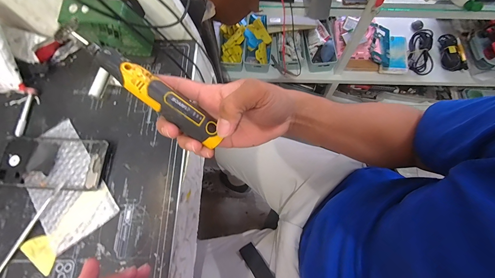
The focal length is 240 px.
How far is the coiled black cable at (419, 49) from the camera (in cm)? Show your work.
Endpoints: (421, 28), (421, 75)
True size ≈ 18.7 cm
Size in the image = 75 − 28 = 47 px
Distance = focal length × true size / size in the image = 240 × 18.7 / 47 = 95.5 cm
